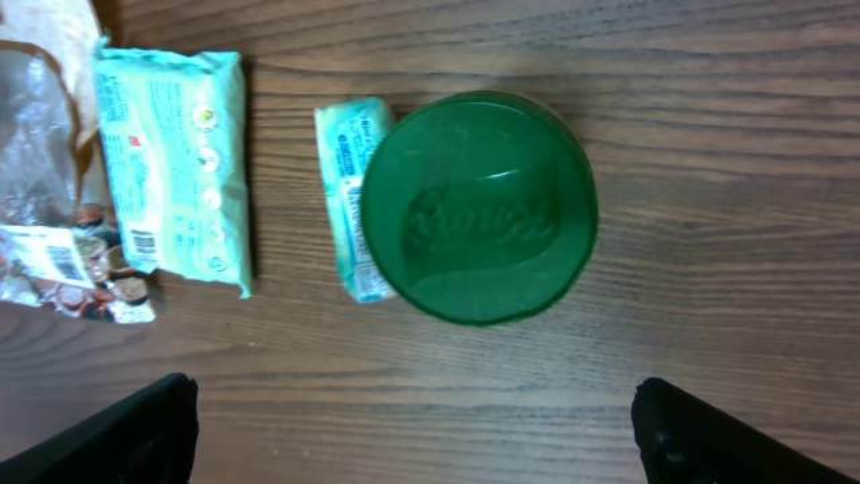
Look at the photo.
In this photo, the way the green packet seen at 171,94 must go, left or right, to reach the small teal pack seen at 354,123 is right.
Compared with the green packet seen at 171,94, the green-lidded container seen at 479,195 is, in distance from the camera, closer.
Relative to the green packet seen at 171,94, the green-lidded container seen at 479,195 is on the right in the image.
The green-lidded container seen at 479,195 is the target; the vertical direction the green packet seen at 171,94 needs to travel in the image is down.
